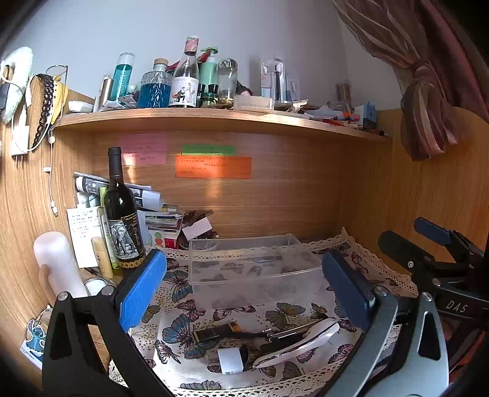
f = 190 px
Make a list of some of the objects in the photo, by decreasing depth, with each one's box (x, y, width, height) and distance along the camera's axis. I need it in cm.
1. orange sticky note: [176, 155, 76, 24]; 48.9 cm
2. clear plastic box: [189, 234, 137, 75]; 40.5 cm
3. green pump bottle: [199, 47, 19, 45]; 36.0 cm
4. clear glass bottle: [216, 58, 22, 42]; 34.9 cm
5. dark wine bottle: [104, 147, 41, 127]; 29.0 cm
6. blue liquid bottle: [110, 52, 25, 49]; 28.5 cm
7. clear glass bottle: [169, 36, 30, 72]; 27.1 cm
8. clear glass bottle: [138, 58, 34, 50]; 26.2 cm
9. clear plastic box: [233, 95, 41, 17]; 25.8 cm
10. white hair straightener: [252, 319, 87, 49]; 20.7 cm

